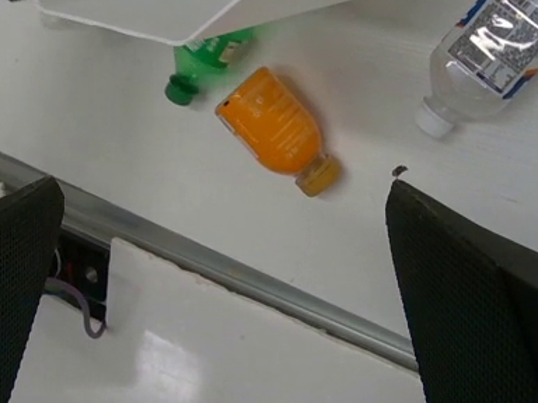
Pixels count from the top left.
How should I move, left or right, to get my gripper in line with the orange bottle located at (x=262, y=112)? right
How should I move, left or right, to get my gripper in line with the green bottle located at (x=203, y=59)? left
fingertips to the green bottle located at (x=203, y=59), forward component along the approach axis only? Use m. 0.279 m
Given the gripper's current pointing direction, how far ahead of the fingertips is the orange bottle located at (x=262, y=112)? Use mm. 220 mm
